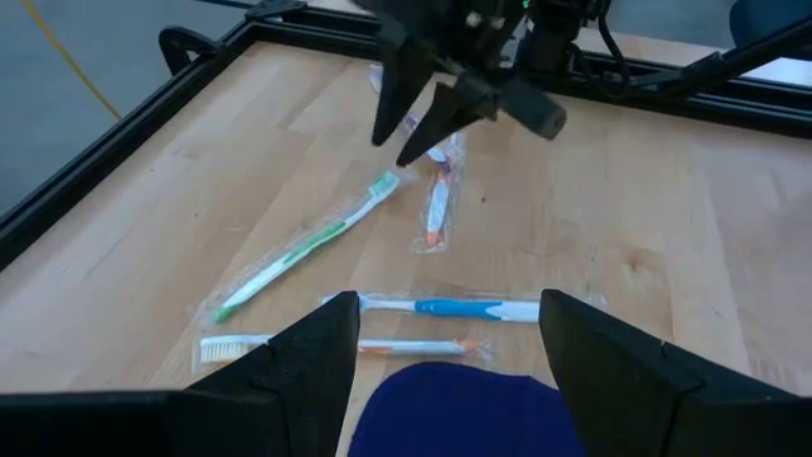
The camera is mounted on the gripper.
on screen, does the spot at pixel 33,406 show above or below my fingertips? In the photo, the spot at pixel 33,406 is below the fingertips.
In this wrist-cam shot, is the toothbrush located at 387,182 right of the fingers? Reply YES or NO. NO
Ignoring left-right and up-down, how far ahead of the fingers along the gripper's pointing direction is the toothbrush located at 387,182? 0.265 metres or so.
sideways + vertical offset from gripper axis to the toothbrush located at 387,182 Go 0.031 metres to the left and 0.028 metres down.
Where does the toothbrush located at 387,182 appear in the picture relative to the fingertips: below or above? In the picture, the toothbrush located at 387,182 is above the fingertips.
